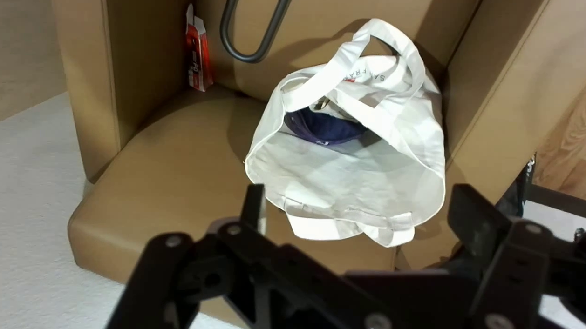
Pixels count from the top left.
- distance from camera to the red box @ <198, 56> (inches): 30.3
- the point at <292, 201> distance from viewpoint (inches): 21.8
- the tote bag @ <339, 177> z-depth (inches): 25.2
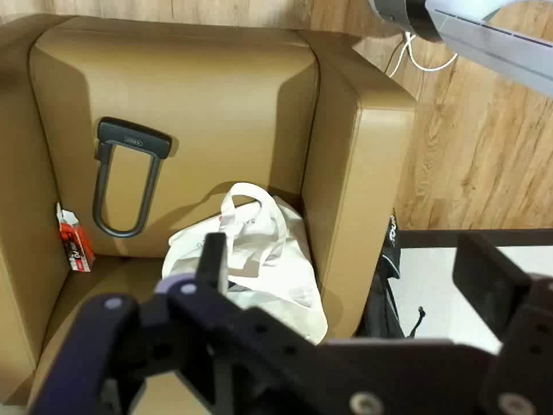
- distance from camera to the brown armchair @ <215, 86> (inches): 32.1
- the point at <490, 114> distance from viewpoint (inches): 59.1
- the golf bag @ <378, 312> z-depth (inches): 36.9
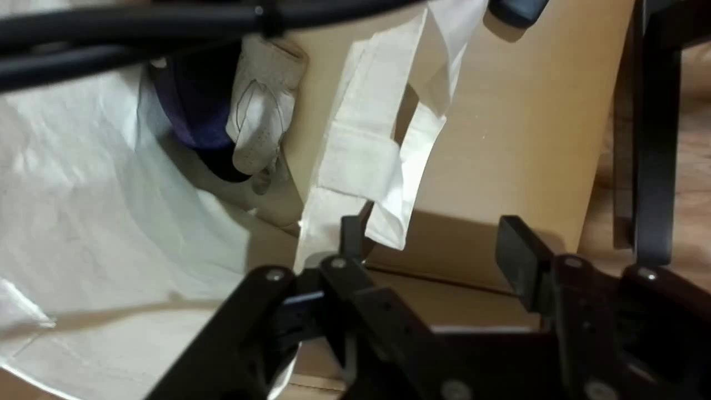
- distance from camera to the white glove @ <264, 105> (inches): 13.1
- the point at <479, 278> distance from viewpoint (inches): 19.1
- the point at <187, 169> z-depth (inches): 16.5
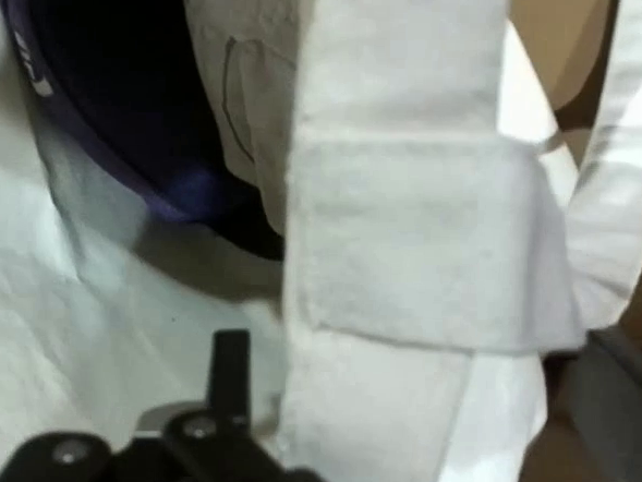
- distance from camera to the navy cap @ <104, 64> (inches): 11.2
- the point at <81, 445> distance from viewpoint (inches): 4.3
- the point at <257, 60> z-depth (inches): 10.3
